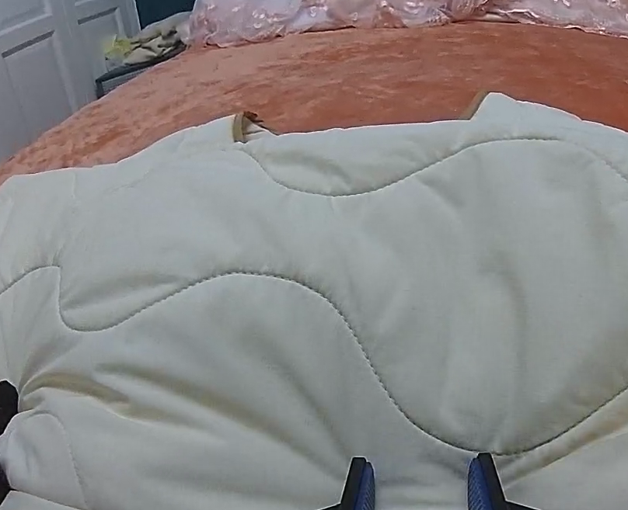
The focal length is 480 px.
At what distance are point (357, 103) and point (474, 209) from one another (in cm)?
33.5

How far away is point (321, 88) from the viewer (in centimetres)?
52.3

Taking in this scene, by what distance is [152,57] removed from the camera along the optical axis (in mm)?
1544

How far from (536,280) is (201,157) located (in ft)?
0.468

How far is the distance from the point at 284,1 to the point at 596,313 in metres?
1.205

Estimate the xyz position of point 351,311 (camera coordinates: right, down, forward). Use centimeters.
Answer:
(1.0, 1.5, 12.7)

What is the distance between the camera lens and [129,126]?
0.584m

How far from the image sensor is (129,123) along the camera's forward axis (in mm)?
598

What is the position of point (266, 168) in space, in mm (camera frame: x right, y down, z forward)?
(-18, -32, 176)

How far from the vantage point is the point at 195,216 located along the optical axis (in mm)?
164

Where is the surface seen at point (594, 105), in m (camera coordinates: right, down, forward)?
(0.247, -0.153, 0.381)

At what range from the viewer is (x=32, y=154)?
63.6 centimetres

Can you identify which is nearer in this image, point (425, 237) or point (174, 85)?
point (425, 237)

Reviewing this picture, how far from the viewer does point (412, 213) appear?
0.140m

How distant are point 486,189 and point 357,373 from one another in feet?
0.216

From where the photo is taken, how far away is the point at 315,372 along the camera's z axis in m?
0.120

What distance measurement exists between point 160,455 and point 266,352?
39 millimetres

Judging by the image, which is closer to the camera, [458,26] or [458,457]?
[458,457]

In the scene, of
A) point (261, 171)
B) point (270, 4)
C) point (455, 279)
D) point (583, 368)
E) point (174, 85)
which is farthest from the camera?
point (270, 4)

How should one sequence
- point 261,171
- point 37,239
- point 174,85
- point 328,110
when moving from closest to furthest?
point 261,171 < point 37,239 < point 328,110 < point 174,85

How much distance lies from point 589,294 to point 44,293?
0.196m

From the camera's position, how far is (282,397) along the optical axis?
118 mm

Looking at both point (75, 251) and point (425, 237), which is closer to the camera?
point (425, 237)
